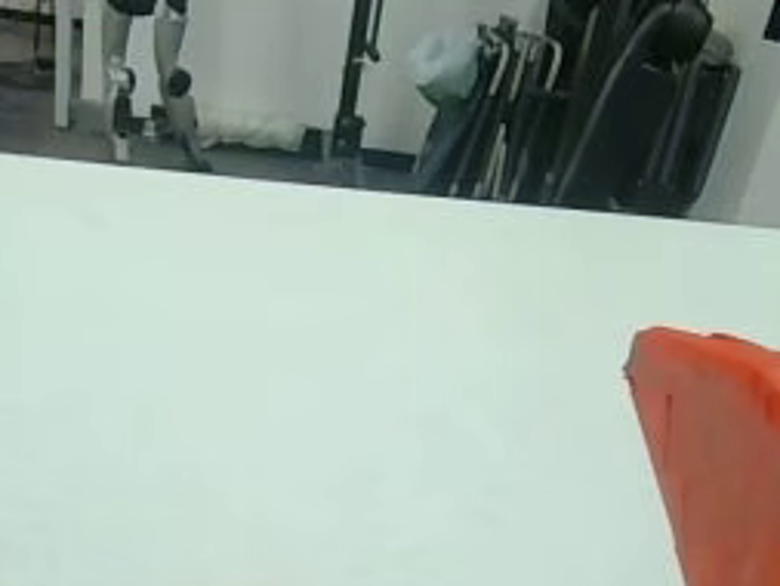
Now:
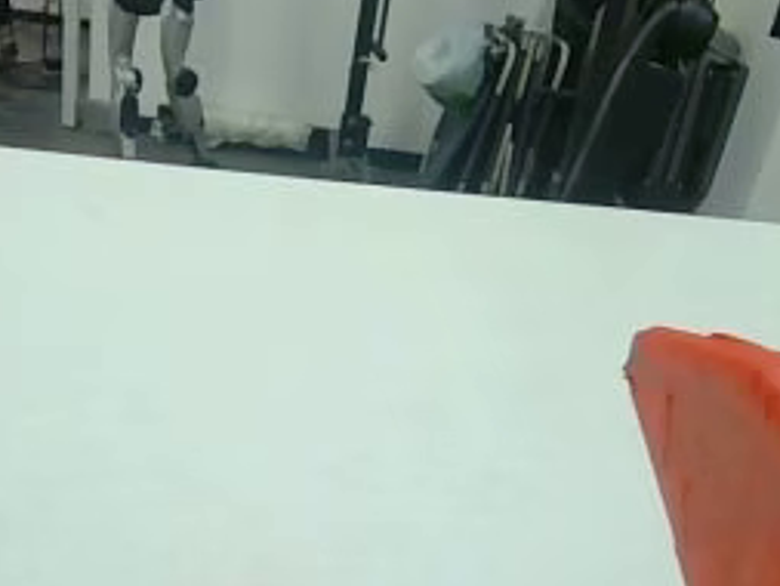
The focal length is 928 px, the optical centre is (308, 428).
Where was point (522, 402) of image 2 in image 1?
[520, 405]
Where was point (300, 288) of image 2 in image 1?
[297, 290]
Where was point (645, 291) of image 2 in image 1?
[642, 293]
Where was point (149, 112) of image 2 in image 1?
[142, 112]
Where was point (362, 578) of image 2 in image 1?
[361, 582]
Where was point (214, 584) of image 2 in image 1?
out of view
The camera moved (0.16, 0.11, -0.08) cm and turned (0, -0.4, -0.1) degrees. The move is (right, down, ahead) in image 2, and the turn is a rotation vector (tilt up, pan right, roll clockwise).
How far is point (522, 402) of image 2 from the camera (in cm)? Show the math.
In image 1: (520, 405)
Lens distortion: small
Corrected for the turn = (520, 405) rotated by (0, 0.4, 0.1) degrees = (527, 405)
Shift in x = 527 - 522 = 5 px, too small to triangulate
Estimated depth ≈ 38.0 cm
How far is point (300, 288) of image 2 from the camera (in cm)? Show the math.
In image 1: (297, 290)
Lens distortion: small
Corrected for the turn = (297, 290) rotated by (0, 0.4, 0.1) degrees = (304, 290)
Shift in x = 304 - 300 = 4 px, too small to triangulate
Estimated depth ≈ 45.8 cm
